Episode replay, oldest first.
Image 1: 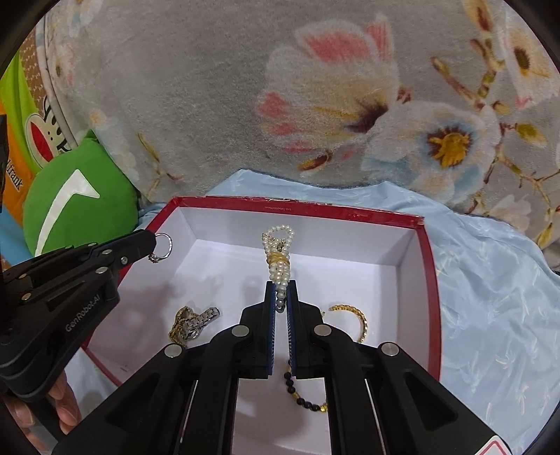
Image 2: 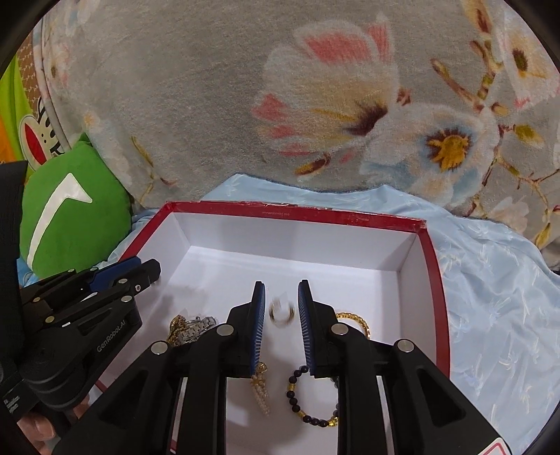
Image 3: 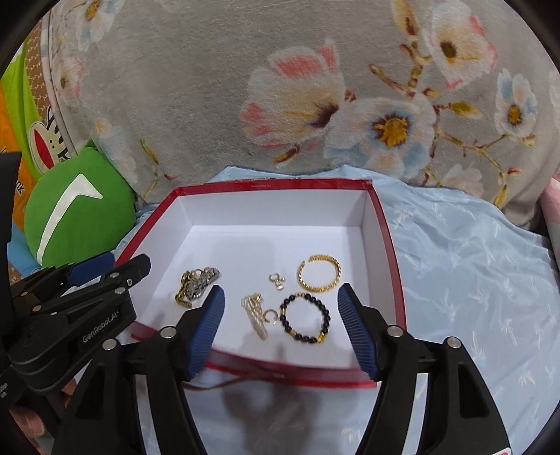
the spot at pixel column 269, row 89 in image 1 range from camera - 0.217 m
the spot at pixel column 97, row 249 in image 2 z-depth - 0.336 m
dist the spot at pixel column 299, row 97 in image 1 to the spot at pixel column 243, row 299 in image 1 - 0.256 m
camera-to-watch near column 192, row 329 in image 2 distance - 0.215 m
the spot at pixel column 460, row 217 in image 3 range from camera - 0.301 m
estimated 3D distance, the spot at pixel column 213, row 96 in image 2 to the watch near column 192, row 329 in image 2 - 0.285 m
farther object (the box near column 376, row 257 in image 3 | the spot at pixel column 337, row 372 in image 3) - the box near column 376, row 257 in image 3
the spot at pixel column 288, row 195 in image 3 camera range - 0.323 m
